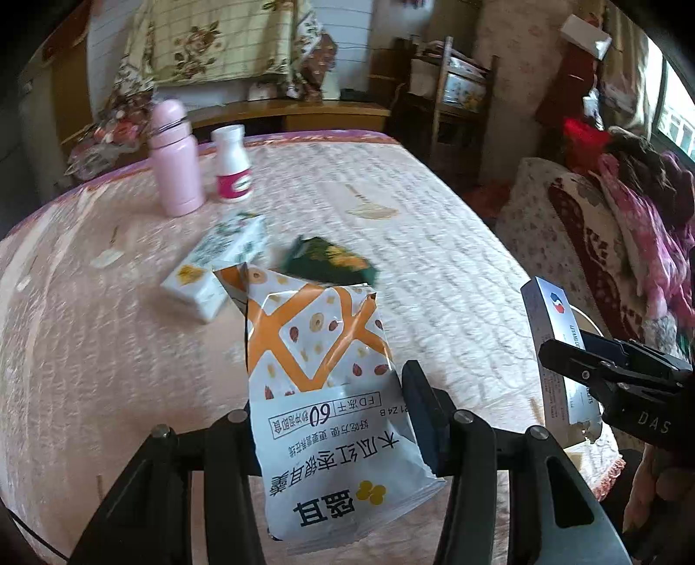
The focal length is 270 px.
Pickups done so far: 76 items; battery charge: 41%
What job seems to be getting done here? picking up packaged items
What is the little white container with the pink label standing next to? a pink bottle
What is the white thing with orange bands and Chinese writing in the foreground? It's a plastic packet, probably of some kind of food.
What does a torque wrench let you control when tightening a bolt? how much turning force is applied
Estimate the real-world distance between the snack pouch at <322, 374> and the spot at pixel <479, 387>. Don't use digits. six inches
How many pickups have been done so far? So far, 76 items have been picked up.
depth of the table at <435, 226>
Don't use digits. fourteen inches
